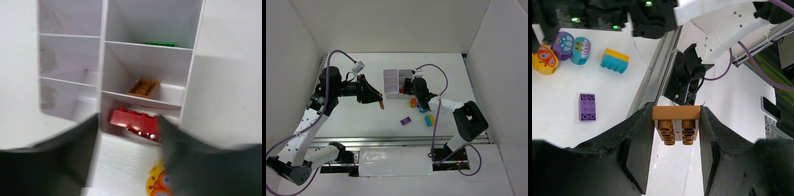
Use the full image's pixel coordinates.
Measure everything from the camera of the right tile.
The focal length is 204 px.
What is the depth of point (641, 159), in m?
0.104
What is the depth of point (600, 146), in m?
0.071
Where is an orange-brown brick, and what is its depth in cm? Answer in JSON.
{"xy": [677, 124], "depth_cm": 14.1}
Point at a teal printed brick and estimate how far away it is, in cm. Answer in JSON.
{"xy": [580, 51], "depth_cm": 47.9}
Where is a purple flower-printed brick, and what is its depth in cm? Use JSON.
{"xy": [563, 45], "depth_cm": 46.0}
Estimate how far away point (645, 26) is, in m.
0.322
